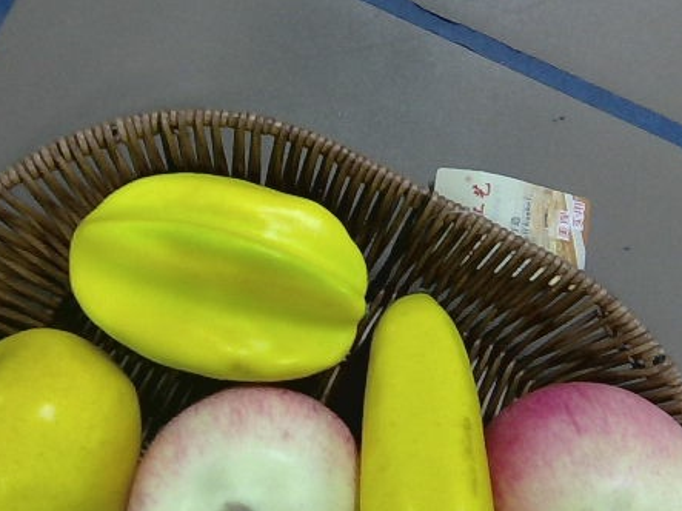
Looking through the camera, the point at (x=159, y=256) is about 23.1cm away.
Looking through the camera, the point at (x=625, y=108) is about 32.8cm away.
Looking through the camera, the point at (x=591, y=94) is about 32.7cm away.
Looking through the camera, the point at (x=22, y=300) is about 27.3cm away.
Looking through the camera, the point at (x=307, y=222) is about 24.7cm away.
Looking through the camera, the point at (x=247, y=508) is about 21.0cm away.
Measured from the camera, the point at (x=90, y=419) is 22.0cm away.
From the point at (x=247, y=508) to the point at (x=307, y=222) it is 9.5cm.
